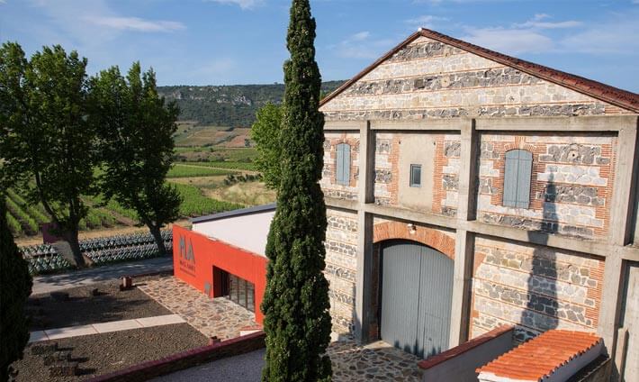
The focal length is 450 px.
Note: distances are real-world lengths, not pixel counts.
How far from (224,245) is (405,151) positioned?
1080cm

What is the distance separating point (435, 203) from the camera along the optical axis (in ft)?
38.7

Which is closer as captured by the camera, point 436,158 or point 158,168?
point 436,158

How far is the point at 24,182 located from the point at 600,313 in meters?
27.2

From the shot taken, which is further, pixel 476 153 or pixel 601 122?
pixel 476 153

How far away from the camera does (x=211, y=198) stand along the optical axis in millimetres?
57250

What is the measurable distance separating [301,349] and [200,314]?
10930mm

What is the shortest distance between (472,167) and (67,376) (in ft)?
43.2

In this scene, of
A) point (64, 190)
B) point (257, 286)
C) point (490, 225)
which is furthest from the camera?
point (64, 190)

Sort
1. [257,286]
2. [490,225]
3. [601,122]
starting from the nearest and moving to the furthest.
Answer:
1. [601,122]
2. [490,225]
3. [257,286]

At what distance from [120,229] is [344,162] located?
32.8 m

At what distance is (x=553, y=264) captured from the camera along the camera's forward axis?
380 inches

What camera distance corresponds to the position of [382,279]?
45.1 ft

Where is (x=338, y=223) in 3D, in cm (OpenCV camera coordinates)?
(62, 106, 1441)

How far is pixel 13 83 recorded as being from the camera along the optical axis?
76.4ft

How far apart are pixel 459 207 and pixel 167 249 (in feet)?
82.4

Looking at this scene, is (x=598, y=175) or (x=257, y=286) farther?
(x=257, y=286)

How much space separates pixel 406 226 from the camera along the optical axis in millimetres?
12500

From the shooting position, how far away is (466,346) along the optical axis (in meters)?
9.71

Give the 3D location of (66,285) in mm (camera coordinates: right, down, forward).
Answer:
(-13335, 4950, 23578)

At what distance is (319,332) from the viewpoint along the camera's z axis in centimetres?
959

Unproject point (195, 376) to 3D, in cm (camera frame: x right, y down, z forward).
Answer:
(-355, 531, 1286)

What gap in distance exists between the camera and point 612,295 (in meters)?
8.66
